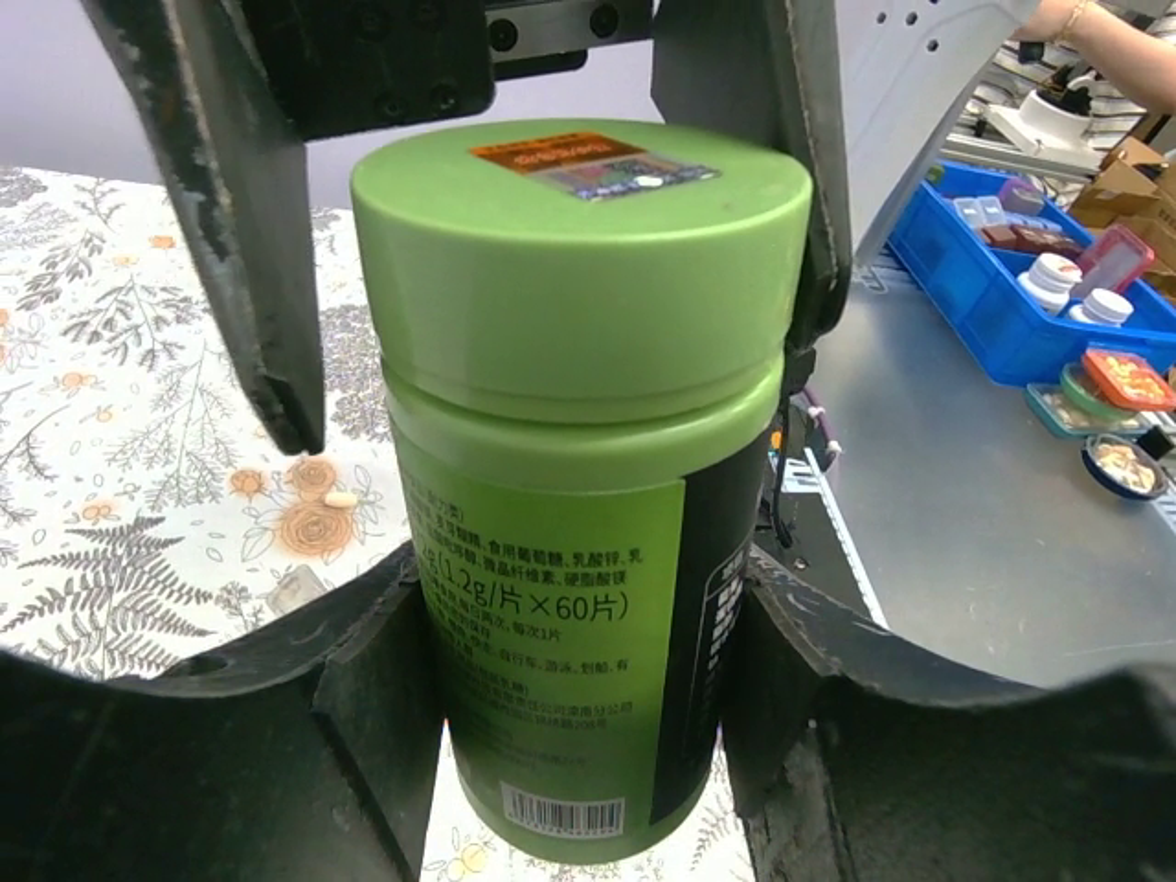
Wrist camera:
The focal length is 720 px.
Give me the range from the camera to the orange label.
Answer:
82 mm
Can you estimate how wide the small jar seen at (1055, 274) actually is?
Answer:
48 mm
From the camera's point of view, is the small jar seen at (1055, 274) or the green bottle farther away?
Answer:
the small jar
